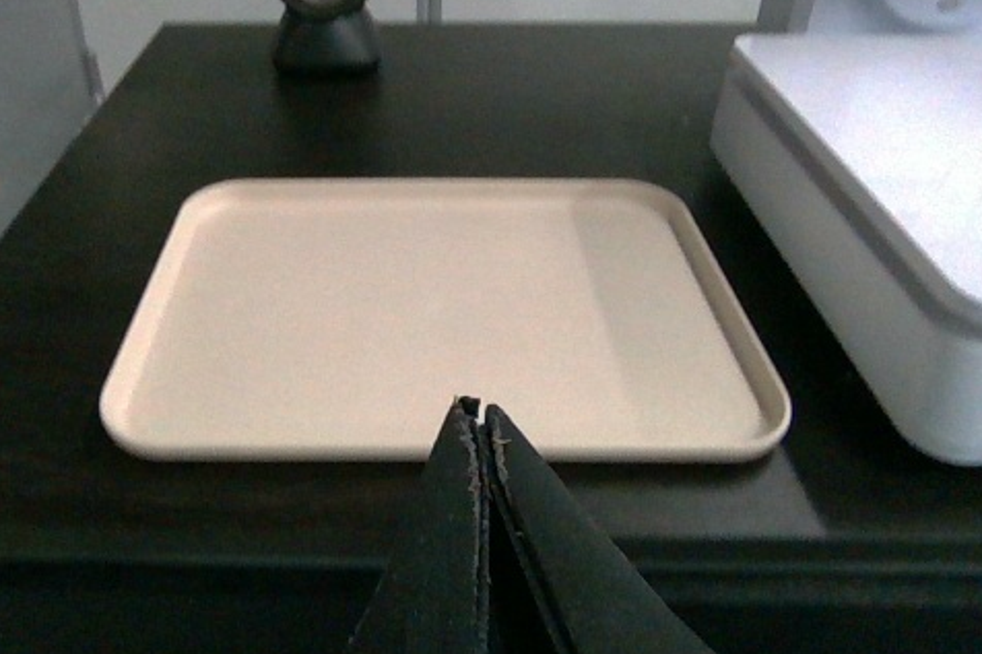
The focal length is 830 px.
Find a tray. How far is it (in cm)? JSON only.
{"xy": [318, 314], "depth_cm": 44.3}
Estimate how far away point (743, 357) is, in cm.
39.8
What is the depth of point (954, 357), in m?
0.314
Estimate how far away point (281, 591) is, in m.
0.339
